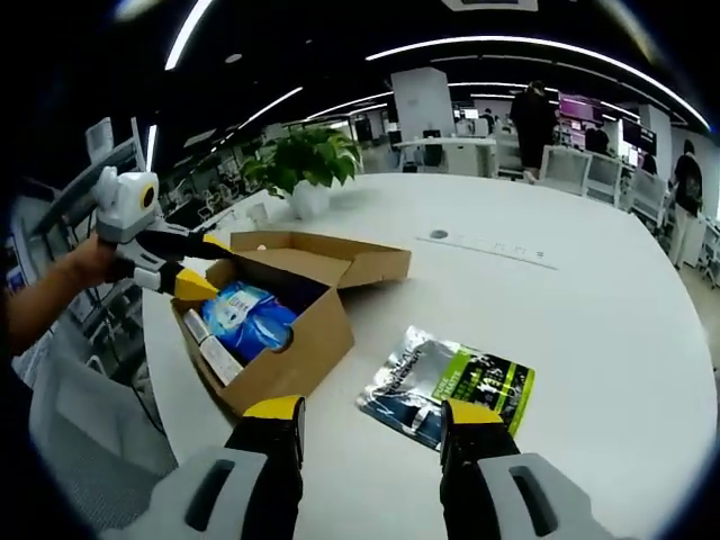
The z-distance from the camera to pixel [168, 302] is 49.9cm.
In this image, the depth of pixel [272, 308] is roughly 28.7cm.
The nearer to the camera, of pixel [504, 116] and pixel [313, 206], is pixel [313, 206].
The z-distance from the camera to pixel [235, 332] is 28.3cm.
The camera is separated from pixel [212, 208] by 434.0cm.
